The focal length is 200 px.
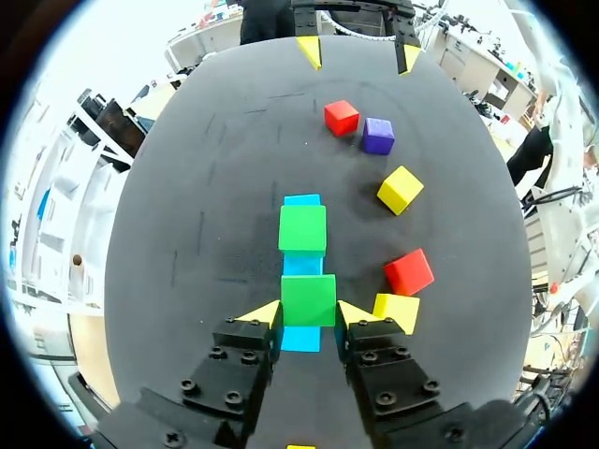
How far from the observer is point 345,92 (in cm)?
25.2

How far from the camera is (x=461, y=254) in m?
0.167

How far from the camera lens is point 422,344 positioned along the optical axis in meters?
0.144

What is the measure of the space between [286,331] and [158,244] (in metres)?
0.189

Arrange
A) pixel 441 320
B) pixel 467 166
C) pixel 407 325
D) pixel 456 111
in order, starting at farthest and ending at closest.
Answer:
pixel 456 111 → pixel 467 166 → pixel 441 320 → pixel 407 325

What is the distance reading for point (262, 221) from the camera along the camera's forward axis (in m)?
0.193

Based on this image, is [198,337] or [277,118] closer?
[198,337]

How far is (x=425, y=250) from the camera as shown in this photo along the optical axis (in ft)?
0.566

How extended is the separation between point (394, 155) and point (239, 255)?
0.677 ft

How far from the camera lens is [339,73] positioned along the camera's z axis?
27.3cm

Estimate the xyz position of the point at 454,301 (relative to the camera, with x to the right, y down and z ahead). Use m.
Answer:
(0.151, 0.075, 0.153)

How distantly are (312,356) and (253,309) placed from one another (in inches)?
2.75

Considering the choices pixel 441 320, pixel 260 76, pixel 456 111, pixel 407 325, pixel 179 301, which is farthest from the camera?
pixel 260 76

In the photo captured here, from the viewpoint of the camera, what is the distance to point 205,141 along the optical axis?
0.237 metres

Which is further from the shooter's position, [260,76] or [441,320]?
[260,76]

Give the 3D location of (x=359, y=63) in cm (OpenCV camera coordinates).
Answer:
(10.6, -34.2, 28.8)

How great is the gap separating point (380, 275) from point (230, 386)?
154 millimetres

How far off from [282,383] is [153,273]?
0.634ft

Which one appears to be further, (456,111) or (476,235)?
(456,111)

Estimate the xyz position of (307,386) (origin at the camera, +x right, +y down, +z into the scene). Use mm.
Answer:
(-1, 147, 140)

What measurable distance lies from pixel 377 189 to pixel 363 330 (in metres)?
0.156

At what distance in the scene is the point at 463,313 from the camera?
0.482 feet

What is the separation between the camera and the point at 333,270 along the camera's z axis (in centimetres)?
17.4
